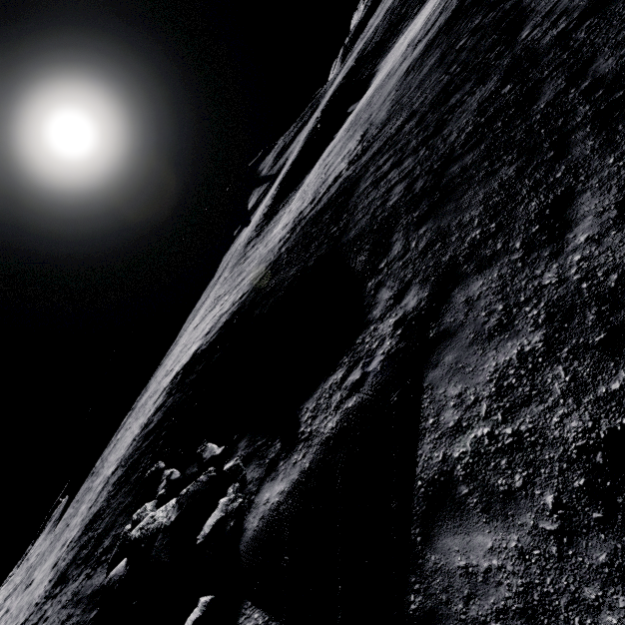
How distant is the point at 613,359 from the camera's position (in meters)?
3.86

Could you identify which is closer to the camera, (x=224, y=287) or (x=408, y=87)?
(x=408, y=87)

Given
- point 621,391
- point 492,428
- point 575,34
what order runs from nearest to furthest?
1. point 621,391
2. point 492,428
3. point 575,34

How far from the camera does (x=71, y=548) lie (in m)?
13.1

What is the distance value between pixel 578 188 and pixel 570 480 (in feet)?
15.4

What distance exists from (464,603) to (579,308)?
4.02 m

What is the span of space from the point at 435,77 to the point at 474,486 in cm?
1509

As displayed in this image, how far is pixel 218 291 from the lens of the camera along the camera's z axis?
998 inches

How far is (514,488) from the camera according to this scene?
3.93 metres

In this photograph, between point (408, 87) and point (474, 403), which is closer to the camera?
point (474, 403)

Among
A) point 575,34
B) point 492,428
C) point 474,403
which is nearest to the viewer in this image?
point 492,428

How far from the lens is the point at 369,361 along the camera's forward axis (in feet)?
23.4

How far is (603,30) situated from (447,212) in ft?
15.4

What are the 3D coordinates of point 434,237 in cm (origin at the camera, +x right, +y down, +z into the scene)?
(292, -181, 770)

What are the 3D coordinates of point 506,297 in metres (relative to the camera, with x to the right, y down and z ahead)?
(3.27, -0.26, 5.44)

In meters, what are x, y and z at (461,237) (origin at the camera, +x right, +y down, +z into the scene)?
(3.24, -1.64, 7.01)

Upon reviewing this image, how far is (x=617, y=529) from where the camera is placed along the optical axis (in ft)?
10.3

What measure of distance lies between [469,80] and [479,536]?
500 inches

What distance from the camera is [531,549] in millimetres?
3519

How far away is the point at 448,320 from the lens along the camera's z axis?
6.13 meters

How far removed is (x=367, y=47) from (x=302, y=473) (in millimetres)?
54882

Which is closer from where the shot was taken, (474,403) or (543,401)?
(543,401)

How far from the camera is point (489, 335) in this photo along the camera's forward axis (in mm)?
5296
